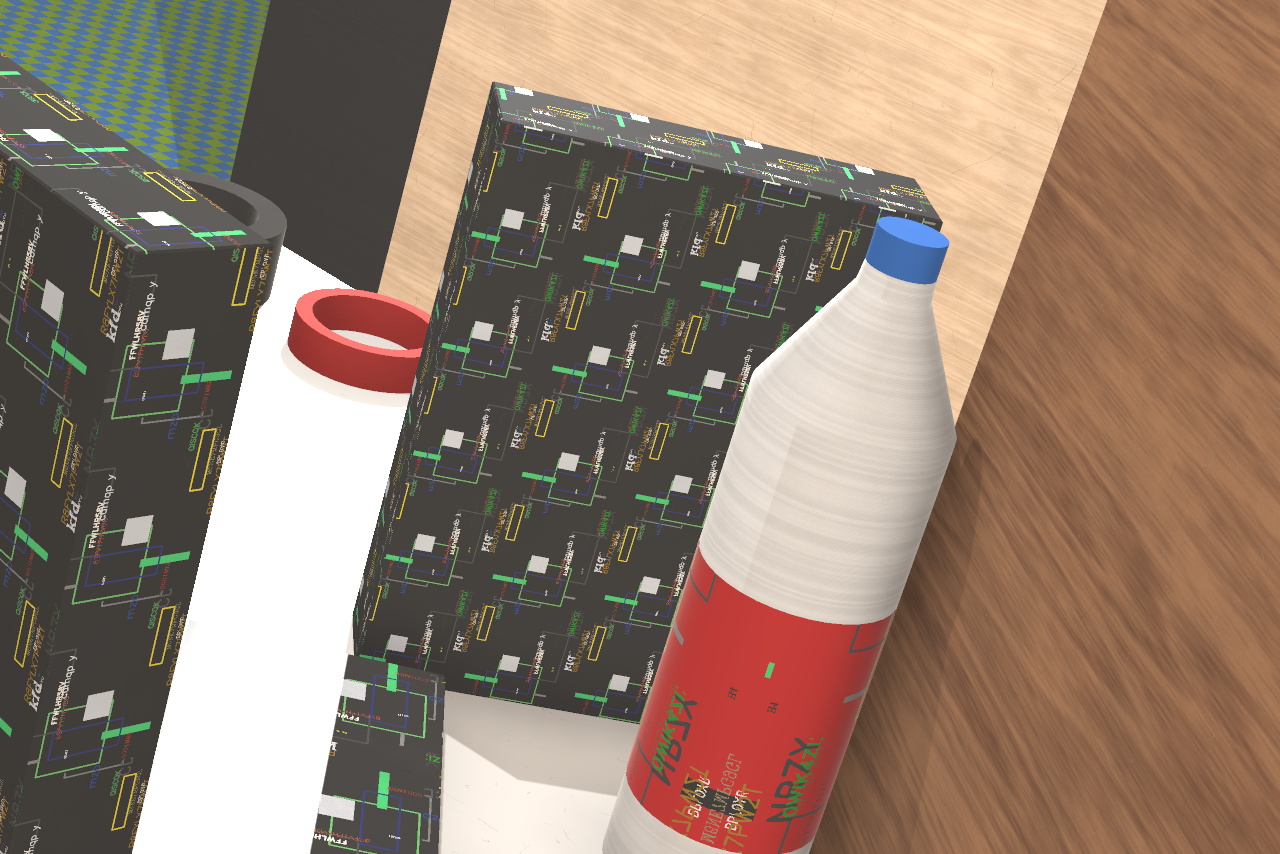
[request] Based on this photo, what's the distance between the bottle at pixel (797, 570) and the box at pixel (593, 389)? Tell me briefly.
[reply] Straight line: 17.2 cm.
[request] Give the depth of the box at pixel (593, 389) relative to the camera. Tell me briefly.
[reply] Roughly 115.3 cm from the viewpoint.
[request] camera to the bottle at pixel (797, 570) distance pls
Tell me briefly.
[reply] 102.3 cm from the camera.
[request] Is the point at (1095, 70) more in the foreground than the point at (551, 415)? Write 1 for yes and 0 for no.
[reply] 1
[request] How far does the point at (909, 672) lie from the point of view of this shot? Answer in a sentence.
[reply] I'd say 105.3 cm.
